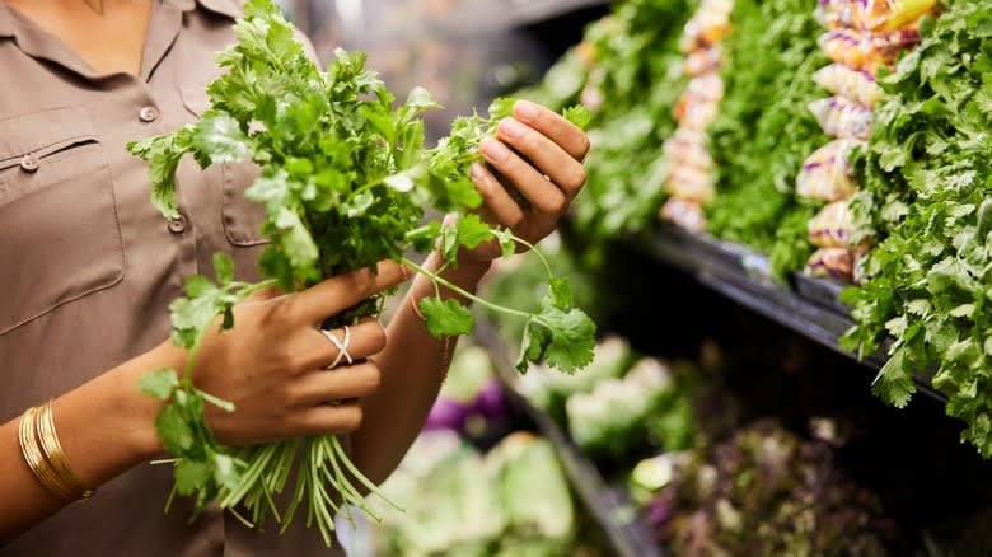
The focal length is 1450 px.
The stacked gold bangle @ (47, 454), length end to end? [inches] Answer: 2.4 in
